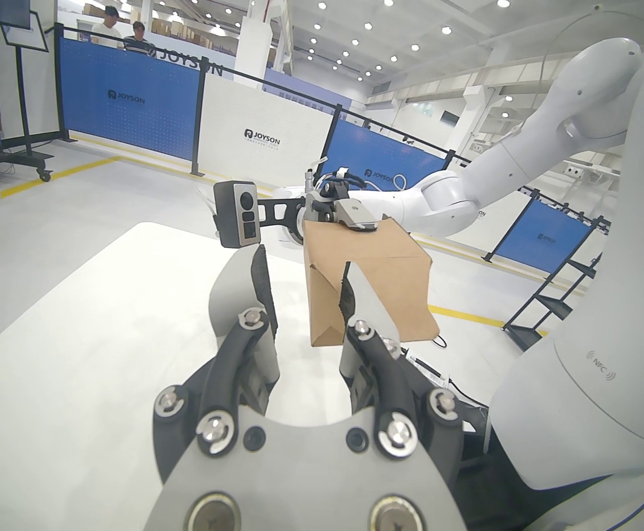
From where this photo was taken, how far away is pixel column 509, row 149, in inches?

Pixel column 509, row 149 sits about 14.6 inches away.

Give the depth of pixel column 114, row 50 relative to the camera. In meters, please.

Around 2.152 meters.

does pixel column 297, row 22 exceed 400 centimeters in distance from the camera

yes

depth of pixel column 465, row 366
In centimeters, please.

Somewhere near 146.9 centimeters.

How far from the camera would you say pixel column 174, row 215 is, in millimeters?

Maybe 1914 millimeters.

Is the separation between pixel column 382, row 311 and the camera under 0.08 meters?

no

